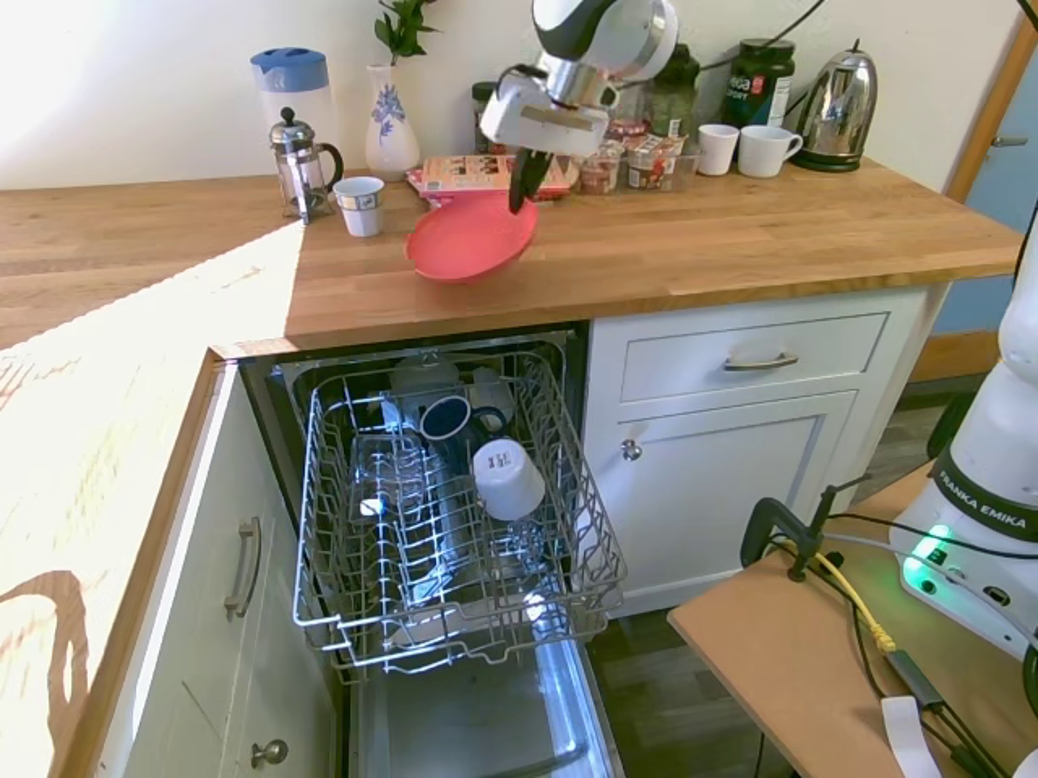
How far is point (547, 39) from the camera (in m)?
0.711
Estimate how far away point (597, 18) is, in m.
0.679
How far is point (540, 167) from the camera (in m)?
0.927
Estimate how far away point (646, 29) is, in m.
0.726
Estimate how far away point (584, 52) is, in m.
0.716
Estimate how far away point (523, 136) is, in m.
0.863
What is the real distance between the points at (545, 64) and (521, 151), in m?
0.118
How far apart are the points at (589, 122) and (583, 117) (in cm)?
2.1
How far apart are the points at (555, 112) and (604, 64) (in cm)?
14.0
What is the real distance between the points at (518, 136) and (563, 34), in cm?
17.7
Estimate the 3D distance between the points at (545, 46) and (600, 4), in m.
0.082
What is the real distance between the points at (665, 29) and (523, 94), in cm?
18.6
